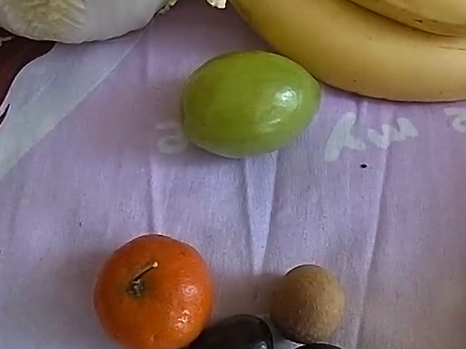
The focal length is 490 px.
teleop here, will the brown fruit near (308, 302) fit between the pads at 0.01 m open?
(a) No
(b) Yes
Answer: (a) No
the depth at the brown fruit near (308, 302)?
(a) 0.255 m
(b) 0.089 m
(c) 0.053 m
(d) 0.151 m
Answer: (d) 0.151 m
